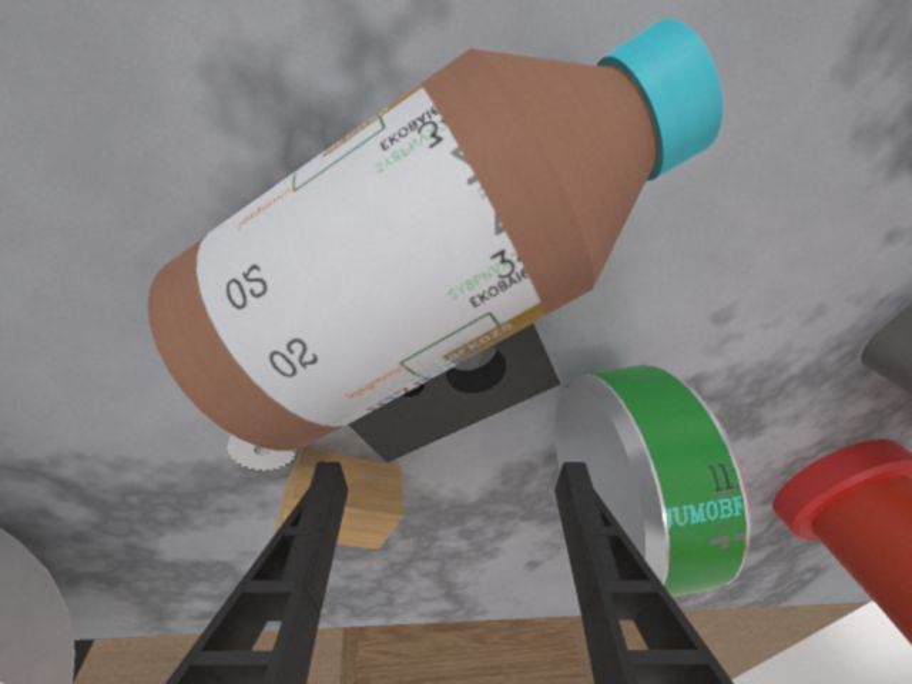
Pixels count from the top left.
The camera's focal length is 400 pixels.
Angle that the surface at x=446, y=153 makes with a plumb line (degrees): 45
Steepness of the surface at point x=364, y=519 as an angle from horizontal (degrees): 1
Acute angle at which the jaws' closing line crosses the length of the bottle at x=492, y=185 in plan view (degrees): 30
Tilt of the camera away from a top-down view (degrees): 36
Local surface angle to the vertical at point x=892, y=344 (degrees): 0
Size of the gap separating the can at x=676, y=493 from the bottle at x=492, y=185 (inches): 2
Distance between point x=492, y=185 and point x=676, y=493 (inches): 4
